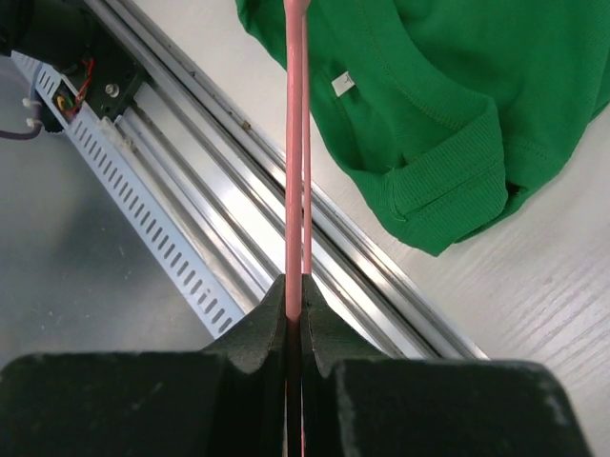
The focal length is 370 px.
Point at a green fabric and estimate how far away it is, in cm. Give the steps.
Pixel: (475, 97)
Edge pixels: (319, 127), (584, 127)
Span in pixels = 584 - 319 = 265 px
Actual span ~ 14.9 cm
Depth = focal length * actual span / span in pixels = 370 * 14.9 / 265 = 20.8 cm
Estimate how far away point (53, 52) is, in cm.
35.8
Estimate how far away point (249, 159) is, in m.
0.314
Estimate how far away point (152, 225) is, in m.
0.352
